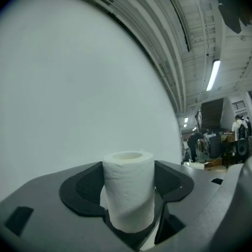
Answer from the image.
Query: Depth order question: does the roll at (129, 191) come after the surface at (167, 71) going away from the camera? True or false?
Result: false
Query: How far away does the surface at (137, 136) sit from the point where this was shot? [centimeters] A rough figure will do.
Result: 23 cm or so.
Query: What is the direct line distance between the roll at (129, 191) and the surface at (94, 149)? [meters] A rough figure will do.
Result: Close to 0.08 m.
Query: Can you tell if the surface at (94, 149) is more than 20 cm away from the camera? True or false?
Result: false
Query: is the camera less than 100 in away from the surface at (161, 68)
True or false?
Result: true
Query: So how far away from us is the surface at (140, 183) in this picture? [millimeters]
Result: Roughly 69 mm.
